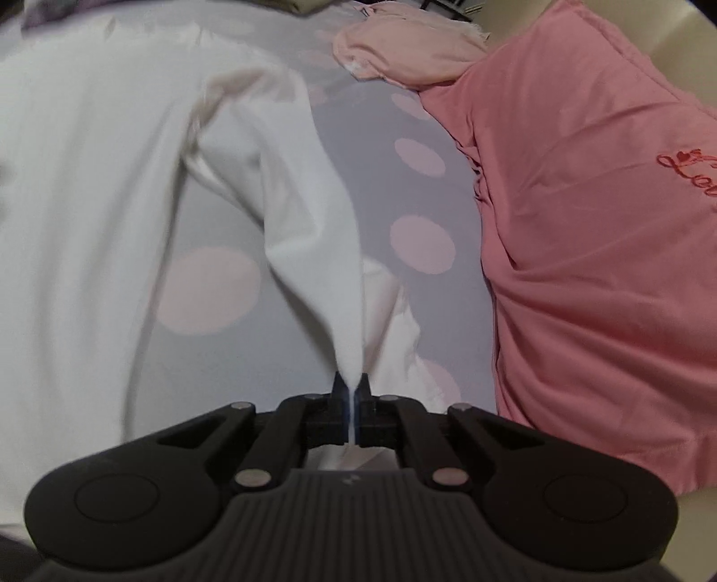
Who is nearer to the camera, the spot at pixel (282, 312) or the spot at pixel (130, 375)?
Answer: The spot at pixel (130, 375).
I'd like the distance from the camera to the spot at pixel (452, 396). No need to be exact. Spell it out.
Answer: Two hundred forty-eight millimetres.
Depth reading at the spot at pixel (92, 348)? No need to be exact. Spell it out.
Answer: One hundred sixty-five millimetres.
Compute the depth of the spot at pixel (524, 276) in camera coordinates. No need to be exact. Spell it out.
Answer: Two hundred forty-two millimetres.
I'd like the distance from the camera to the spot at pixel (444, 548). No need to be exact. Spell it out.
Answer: Thirty-seven millimetres.
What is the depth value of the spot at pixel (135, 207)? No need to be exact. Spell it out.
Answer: Two hundred sixteen millimetres.
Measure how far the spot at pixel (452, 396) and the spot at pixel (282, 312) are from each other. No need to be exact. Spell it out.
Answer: One hundred forty-two millimetres.
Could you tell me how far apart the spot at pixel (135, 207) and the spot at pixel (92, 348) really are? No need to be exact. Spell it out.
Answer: One hundred sixteen millimetres.
